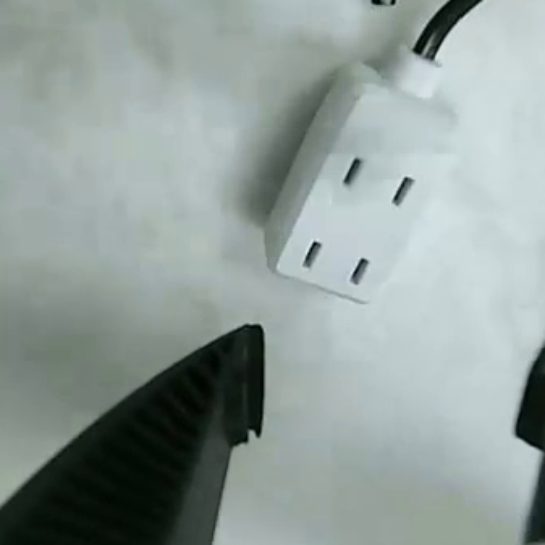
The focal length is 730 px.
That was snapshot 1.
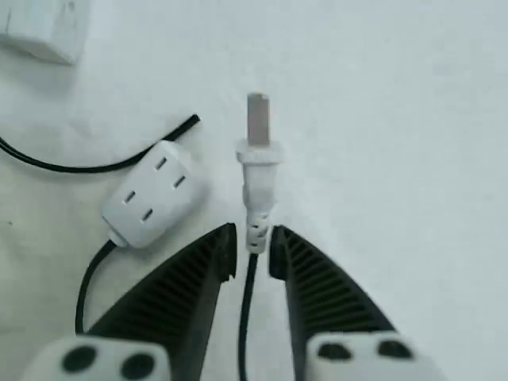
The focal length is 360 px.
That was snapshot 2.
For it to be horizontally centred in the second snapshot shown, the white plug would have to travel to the right.
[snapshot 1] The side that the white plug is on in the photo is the right.
